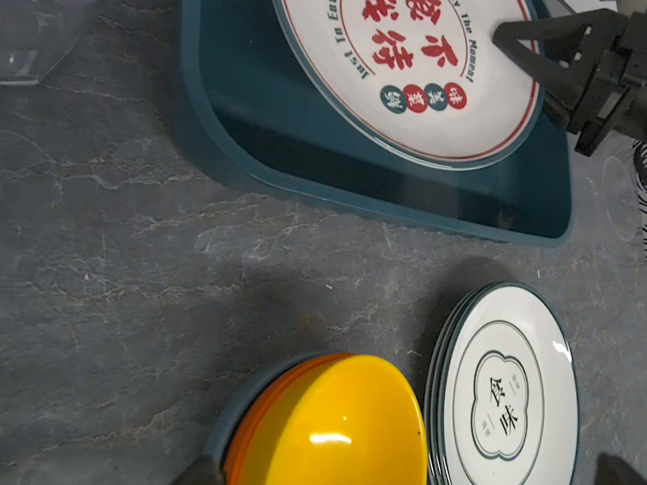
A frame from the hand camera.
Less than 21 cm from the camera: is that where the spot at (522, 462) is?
No.

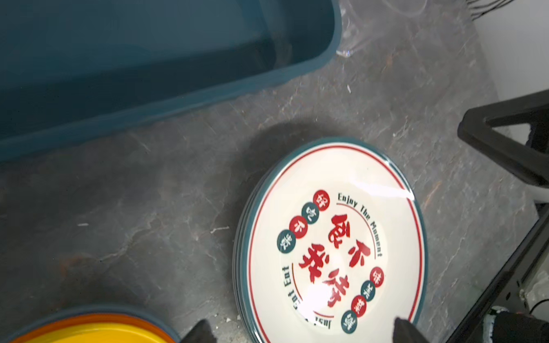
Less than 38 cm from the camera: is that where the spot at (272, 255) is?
Yes.

